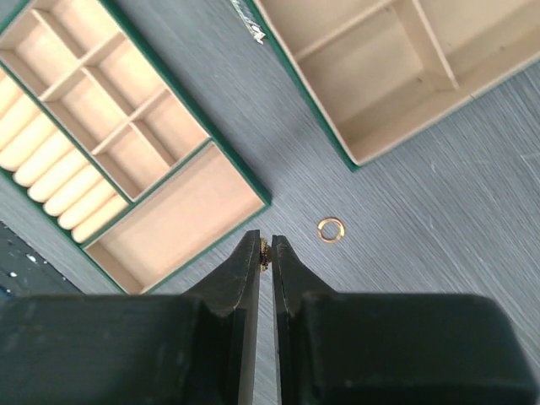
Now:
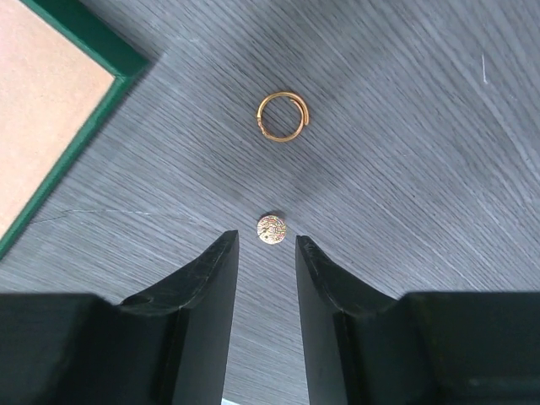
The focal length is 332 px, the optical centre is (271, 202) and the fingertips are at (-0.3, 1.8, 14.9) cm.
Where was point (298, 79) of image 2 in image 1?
[340, 213]
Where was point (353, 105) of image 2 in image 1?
[366, 229]
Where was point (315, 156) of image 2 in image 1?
[344, 252]
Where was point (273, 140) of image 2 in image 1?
[324, 241]
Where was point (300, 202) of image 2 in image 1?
[332, 277]
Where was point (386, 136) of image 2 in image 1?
[382, 247]
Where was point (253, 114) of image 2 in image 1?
[316, 227]
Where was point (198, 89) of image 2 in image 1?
[292, 212]
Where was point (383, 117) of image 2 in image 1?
[381, 237]
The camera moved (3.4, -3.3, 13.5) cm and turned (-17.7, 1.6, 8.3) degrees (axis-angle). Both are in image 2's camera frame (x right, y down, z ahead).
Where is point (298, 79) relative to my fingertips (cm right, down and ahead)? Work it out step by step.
Same point in image 1: (340, 213)
Lens distortion: small
With the camera's turn undone = (340, 213) rotated by (17.7, -1.6, -8.3) degrees = (326, 99)
Disparity in x = 326 - 298 = 28 px
Pixels from centre = 326 - 271 = 55 px
Depth = (focal length × move right - pixels from centre × move ahead) / disparity = (332 × 3.4 - 55 × 13.5) / 28 = (1128.8 - 742.5) / 28 = 386.3 / 28 = 13.8 cm
Right of the camera = (x - centre x) × depth / focal length = (298 - 271) × 13.8 / 332 = 1.1 cm
Down from the camera = (y - centre y) × depth / focal length = (79 - 202) × 13.8 / 332 = -5.1 cm
From the fingertips = (right, down, depth) - fingertips = (1.1, -5.1, 13.8) - (-0.3, 1.8, 14.9) = (1.4, -6.9, -1.1) cm
Between the fingers? no
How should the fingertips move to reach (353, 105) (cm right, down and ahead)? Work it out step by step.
Same point in image 1: (366, 229)
Lens distortion: small
With the camera's turn undone = (366, 229) rotated by (17.7, -1.6, -8.3) degrees = (354, 112)
Disparity in y = 112 - 105 = 7 px, too small to triangulate
Estimated depth ≈ 14.0 cm
Right of the camera = (x - centre x) × depth / focal length = (353 - 271) × 14.0 / 332 = 3.5 cm
Down from the camera = (y - centre y) × depth / focal length = (105 - 202) × 14.0 / 332 = -4.1 cm
From the fingertips = (right, down, depth) - fingertips = (3.5, -4.1, 14.0) - (-0.3, 1.8, 14.9) = (3.8, -5.9, -0.9) cm
Between the fingers? no
